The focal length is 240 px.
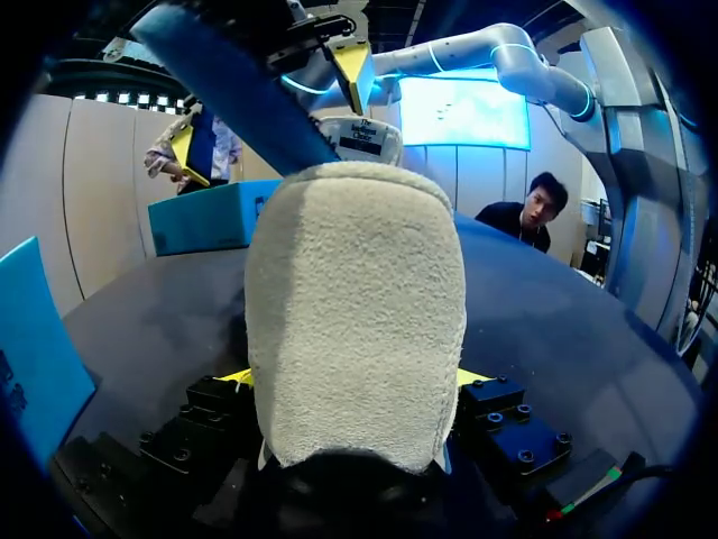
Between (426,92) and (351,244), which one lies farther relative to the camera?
(426,92)

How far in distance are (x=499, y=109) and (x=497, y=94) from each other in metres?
0.120

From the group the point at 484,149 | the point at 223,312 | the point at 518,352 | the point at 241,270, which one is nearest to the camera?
the point at 518,352

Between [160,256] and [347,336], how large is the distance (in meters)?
0.655

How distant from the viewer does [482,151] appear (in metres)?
1.764

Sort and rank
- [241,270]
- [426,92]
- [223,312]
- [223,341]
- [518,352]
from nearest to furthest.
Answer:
1. [518,352]
2. [223,341]
3. [223,312]
4. [241,270]
5. [426,92]

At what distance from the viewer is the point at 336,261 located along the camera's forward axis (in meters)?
0.054

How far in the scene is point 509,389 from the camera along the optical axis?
62 millimetres

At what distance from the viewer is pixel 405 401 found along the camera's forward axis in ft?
0.171

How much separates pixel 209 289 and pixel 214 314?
0.273ft

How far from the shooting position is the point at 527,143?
1.104 meters

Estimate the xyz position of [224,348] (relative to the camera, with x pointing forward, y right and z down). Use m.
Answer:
(0.175, -0.113, 0.063)

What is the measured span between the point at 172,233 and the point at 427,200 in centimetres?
61.0

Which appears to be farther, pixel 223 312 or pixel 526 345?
pixel 223 312

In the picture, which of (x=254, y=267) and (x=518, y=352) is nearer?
(x=254, y=267)

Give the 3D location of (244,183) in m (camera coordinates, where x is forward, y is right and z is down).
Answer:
(0.435, -0.237, -0.193)

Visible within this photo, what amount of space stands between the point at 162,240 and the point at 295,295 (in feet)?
2.058

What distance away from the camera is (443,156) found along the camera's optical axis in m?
1.940

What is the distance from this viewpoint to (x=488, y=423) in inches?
2.00

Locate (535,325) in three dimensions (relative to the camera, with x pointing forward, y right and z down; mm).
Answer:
(184, 179, 50)

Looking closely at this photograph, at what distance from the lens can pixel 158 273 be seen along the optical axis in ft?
1.154

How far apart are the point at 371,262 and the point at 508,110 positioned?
73.34 inches

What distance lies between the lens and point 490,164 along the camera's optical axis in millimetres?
1774
